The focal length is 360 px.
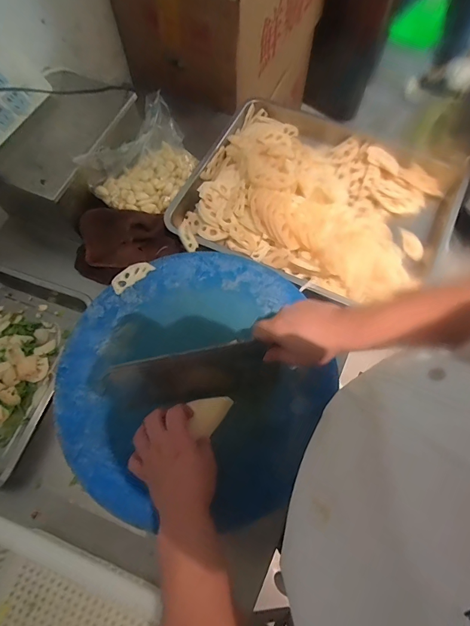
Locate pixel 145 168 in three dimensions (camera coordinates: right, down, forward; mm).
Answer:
(-180, -291, 730)

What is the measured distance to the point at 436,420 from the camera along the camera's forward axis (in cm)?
24.6

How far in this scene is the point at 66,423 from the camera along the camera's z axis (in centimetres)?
53.1

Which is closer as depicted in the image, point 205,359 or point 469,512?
point 469,512

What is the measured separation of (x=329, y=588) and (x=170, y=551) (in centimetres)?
20.1

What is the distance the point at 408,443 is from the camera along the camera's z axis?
245 millimetres

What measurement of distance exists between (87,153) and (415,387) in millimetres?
609

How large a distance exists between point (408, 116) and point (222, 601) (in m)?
2.258

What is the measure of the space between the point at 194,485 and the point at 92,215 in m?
0.504

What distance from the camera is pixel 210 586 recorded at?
31.9cm

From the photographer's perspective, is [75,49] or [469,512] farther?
[75,49]

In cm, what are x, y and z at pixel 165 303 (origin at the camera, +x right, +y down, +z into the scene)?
(-11.3, -1.5, 59.4)

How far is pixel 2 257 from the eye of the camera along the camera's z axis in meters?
0.748

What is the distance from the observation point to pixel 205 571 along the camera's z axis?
331 mm

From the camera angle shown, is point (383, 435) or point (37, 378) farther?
point (37, 378)

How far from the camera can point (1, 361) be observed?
62.4cm

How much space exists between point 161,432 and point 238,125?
679mm

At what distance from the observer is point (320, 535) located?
239 millimetres

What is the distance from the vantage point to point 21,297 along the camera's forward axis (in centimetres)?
69.2

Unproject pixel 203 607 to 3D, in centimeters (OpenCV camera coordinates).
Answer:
(-2.7, 24.9, 30.7)

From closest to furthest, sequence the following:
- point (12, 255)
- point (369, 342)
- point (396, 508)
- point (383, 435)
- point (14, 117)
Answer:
point (396, 508) < point (383, 435) < point (369, 342) < point (14, 117) < point (12, 255)

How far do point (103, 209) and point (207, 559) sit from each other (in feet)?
1.897

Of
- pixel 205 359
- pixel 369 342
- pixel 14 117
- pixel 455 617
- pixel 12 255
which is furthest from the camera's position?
pixel 12 255
